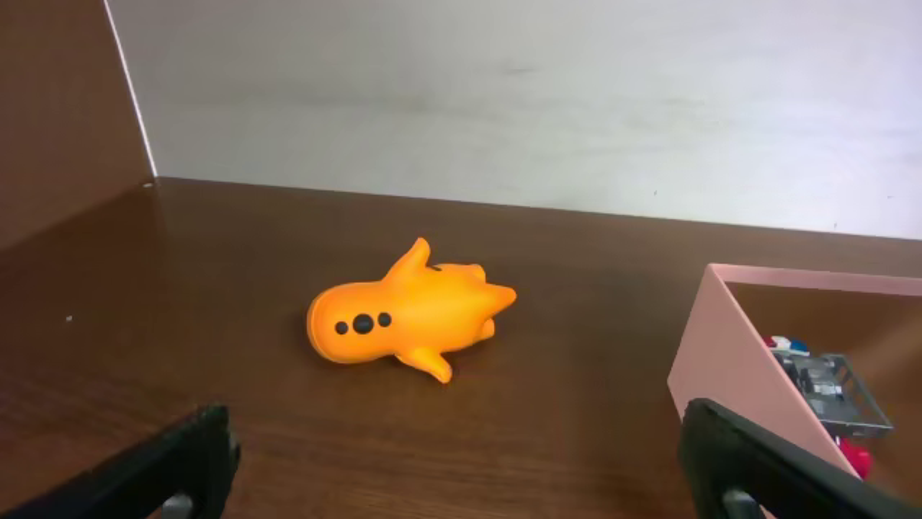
Query: Sideways distance, fingertips to the orange toy? Roughly is fine.
Result: Left by 33 millimetres
Query: Does the TCP fall short of the orange toy after 400 millimetres along its heading?
Result: No
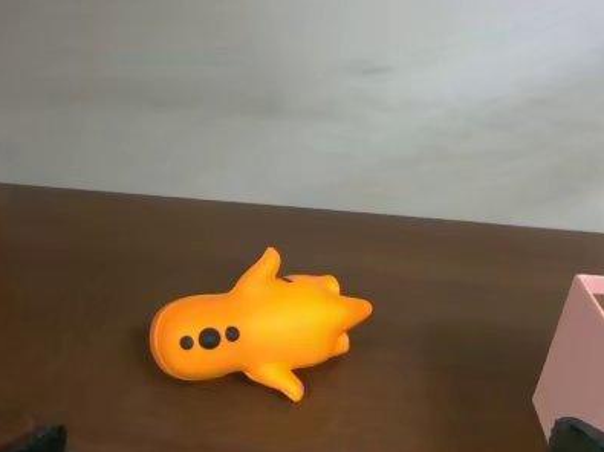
Query: Sideways distance, fingertips to the orange toy? Roughly is fine.
Result: Left by 33 millimetres
Query: Does the TCP fall short of the orange toy after 300 millimetres along its heading?
Result: No
